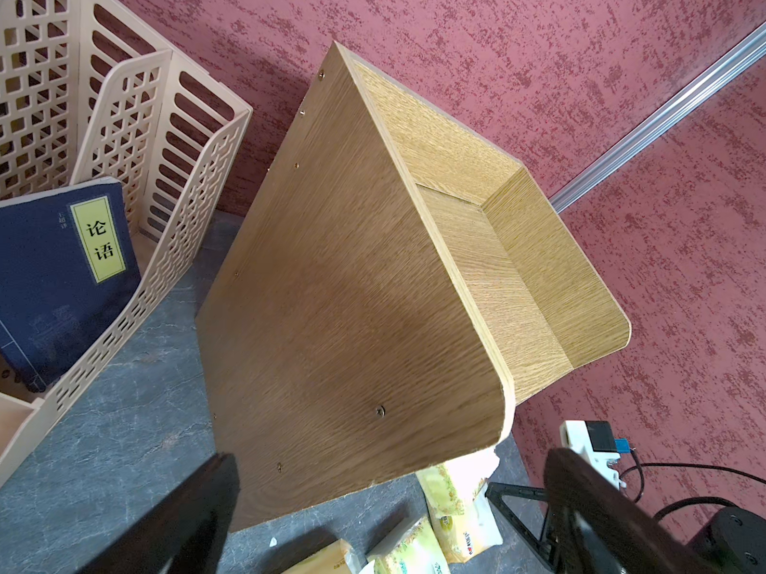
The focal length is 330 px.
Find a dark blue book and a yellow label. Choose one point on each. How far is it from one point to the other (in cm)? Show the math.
Dark blue book: at (34, 258), depth ≈ 28.7 cm
Yellow label: at (92, 216), depth ≈ 31.3 cm
Offset in the image plane ≈ 4.8 cm
Depth offset = 31.3 - 28.7 = 2.6 cm
Straight-line distance = sqrt(offset in the image plane^2 + depth offset^2) = sqrt(4.8^2 + 2.6^2) = 5.5 cm
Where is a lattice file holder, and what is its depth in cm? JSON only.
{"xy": [63, 82], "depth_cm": 33.1}
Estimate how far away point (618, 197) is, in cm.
76.1
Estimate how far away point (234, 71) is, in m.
0.442
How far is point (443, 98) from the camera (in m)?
0.548
